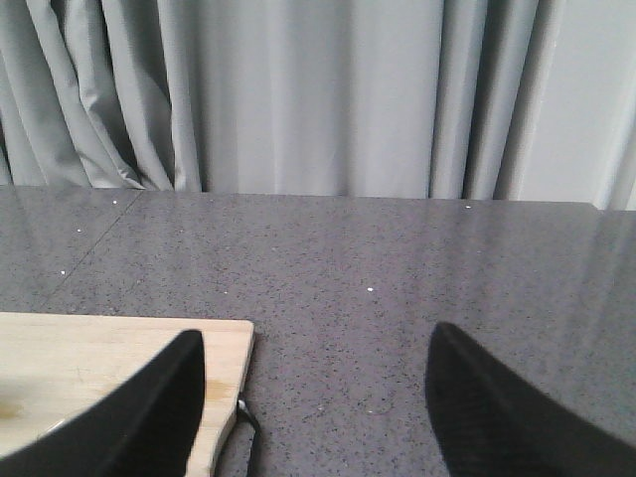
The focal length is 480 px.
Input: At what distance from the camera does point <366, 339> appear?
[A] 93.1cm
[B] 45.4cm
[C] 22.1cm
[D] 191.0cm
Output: B
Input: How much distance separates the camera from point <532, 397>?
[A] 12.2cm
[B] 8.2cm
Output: B
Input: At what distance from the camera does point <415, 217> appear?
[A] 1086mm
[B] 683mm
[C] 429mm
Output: B
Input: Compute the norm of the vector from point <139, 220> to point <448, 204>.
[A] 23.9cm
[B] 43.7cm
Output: B
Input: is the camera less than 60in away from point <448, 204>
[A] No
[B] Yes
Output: B
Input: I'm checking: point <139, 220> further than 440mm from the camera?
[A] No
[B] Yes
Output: B
